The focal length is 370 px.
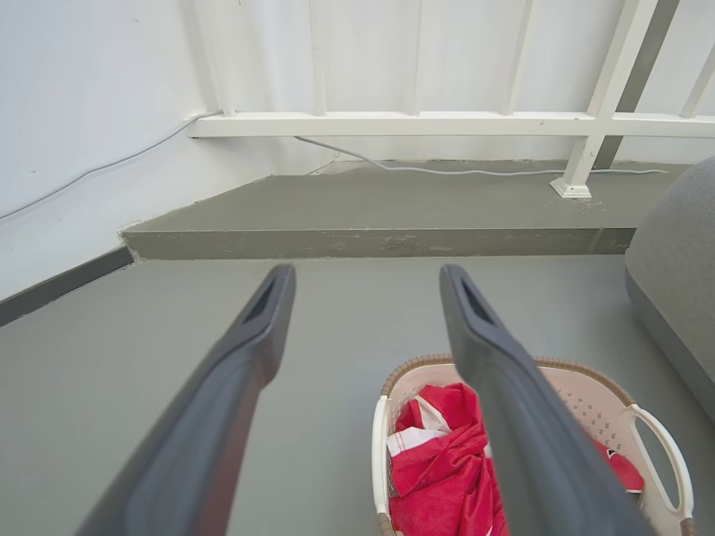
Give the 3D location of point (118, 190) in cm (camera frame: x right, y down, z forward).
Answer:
(-46.6, -15.0, 69.1)

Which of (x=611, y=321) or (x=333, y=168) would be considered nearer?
(x=611, y=321)

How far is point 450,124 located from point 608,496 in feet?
2.523

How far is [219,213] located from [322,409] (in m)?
0.485

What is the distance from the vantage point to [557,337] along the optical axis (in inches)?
24.79

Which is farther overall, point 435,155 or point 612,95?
point 435,155

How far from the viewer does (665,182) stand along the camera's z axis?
35.97 inches

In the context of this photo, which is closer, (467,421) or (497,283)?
(467,421)

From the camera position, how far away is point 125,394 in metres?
0.555

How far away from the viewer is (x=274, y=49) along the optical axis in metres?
0.760

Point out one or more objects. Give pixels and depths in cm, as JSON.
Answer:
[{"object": "basket", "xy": [593, 394], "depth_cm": 42.9}]

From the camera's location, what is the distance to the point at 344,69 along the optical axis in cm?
87.1

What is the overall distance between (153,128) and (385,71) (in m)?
0.545

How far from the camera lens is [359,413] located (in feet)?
1.752

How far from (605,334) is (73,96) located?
38.71 inches

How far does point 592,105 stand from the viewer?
74.1 cm

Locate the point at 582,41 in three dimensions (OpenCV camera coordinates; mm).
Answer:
(498, -503, 776)

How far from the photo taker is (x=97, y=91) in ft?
1.917
